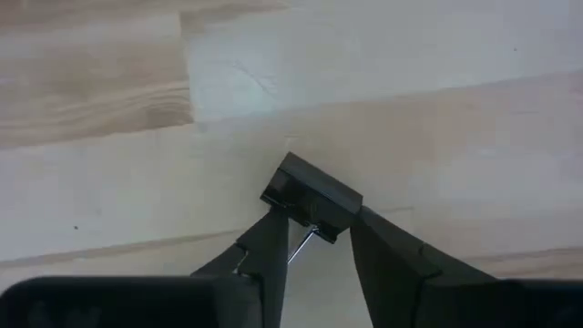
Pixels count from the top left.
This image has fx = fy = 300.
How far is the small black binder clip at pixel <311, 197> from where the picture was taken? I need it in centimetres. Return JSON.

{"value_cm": 10.3}

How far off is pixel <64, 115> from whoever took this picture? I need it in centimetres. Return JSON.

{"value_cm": 11.1}

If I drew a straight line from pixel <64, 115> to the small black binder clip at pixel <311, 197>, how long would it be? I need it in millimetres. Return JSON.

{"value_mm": 98}

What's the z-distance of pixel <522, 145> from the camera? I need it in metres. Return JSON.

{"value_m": 0.110}

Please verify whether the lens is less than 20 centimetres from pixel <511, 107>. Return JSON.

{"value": true}

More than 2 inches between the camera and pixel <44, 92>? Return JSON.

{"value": true}

